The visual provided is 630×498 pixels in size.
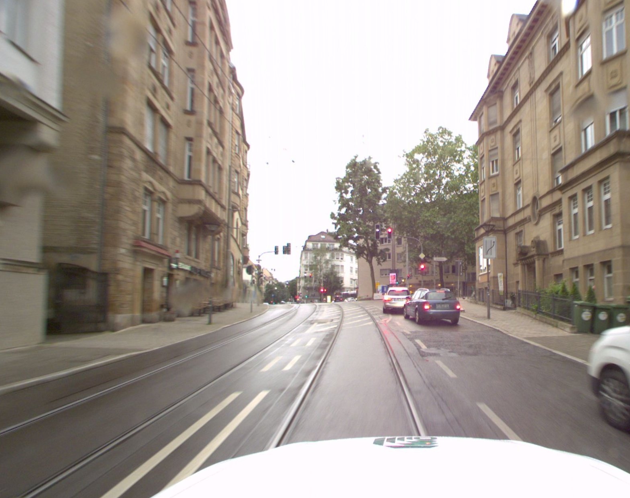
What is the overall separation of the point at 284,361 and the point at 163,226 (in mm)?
13777

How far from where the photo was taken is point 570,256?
601 inches

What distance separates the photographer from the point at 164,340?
41.9 ft

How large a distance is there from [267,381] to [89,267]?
36.5ft

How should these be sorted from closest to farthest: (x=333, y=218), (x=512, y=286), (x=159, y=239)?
(x=159, y=239), (x=512, y=286), (x=333, y=218)

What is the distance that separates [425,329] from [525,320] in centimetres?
505

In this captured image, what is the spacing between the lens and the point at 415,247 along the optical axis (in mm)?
56132

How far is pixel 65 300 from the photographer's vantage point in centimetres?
1522

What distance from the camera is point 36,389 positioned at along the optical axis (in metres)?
7.05

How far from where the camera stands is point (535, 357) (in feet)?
25.1

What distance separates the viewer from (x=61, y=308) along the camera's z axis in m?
15.2

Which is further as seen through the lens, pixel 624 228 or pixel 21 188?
pixel 624 228

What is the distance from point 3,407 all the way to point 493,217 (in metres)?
27.1

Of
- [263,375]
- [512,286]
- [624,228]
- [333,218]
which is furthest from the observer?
[333,218]

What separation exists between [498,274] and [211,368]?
868 inches

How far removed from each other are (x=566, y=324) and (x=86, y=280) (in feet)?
54.0

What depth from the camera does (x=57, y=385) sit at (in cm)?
731

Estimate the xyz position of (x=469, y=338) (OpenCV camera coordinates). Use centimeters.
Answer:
(453, 255, 1063)

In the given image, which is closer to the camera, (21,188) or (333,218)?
(21,188)

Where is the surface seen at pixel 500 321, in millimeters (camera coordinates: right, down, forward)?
(7711, 2927, 14843)

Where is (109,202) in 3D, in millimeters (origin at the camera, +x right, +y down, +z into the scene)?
(-6817, -1485, 15654)

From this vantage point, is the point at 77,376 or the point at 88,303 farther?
the point at 88,303

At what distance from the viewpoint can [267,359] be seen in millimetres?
8515
